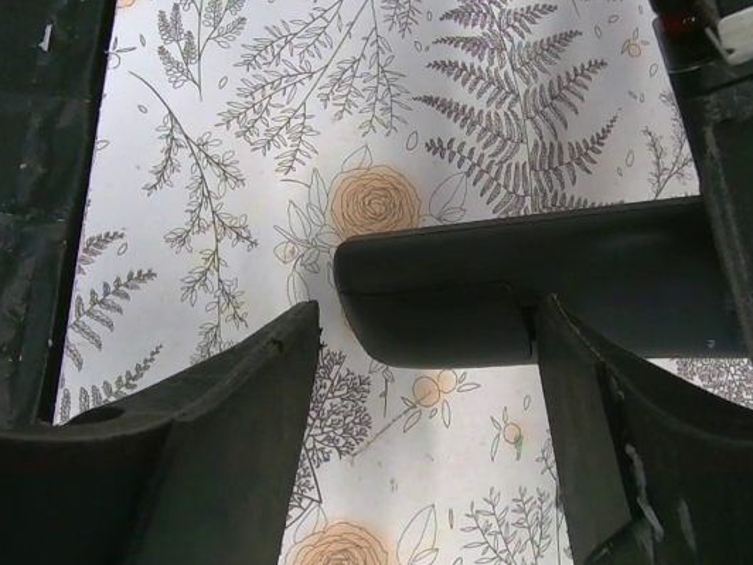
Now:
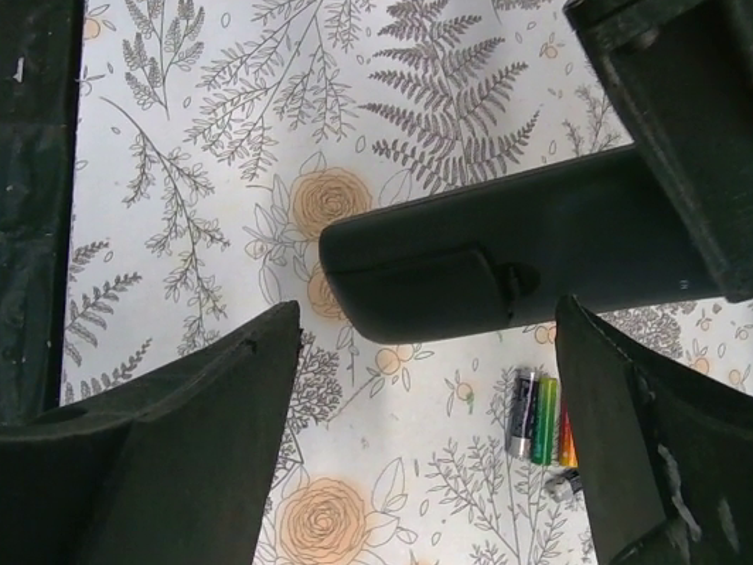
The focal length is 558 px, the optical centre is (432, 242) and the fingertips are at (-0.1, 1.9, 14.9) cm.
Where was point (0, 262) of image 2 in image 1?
[5, 247]
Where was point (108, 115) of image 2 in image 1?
[135, 91]
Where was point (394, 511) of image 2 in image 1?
out of view
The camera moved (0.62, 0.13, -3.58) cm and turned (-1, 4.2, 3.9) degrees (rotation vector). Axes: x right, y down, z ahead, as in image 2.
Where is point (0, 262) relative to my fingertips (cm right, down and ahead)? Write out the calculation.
In image 1: (5, 247)
Lens distortion: small
Without the rotation = (5, 247) rotated by (1, -4.2, -3.9) degrees = (-62, 270)
Disparity in x = -62 − 0 = -62 px
Pixels from centre = -62 − 432 = -494 px
Depth = (focal length × move right − pixels from centre × move ahead) / disparity = (558 × 0.62 − (-494) × (-3.58)) / (-62) = (345.96 − 1768.52) / (-62) = -1422.56 / (-62) = 22.9 cm
Right of the camera ≈ -18.0 cm
Down from the camera ≈ 0.8 cm
From the fingertips = (right, down, depth) − fingertips = (-18.0, 0.8, 22.9) − (-0.1, 1.9, 14.9) = (-17.9, -1.1, 8.0) cm
Between the fingers? no
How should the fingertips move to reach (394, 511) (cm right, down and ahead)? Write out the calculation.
In image 1: out of view, so can't triangulate
Depth by eye ≈ 25.9 cm
Right of the camera = (x − centre x) × depth / focal length = (394 − 432) × 25.9 / 558 = -1.8 cm
Down from the camera = (y − centre y) × depth / focal length = (511 − 242) × 25.9 / 558 = 12.5 cm
From the fingertips = (right, down, depth) − fingertips = (-1.8, 12.5, 25.9) − (-0.1, 1.9, 14.9) = (-1.7, 10.6, 11.0) cm
Between the fingers? no
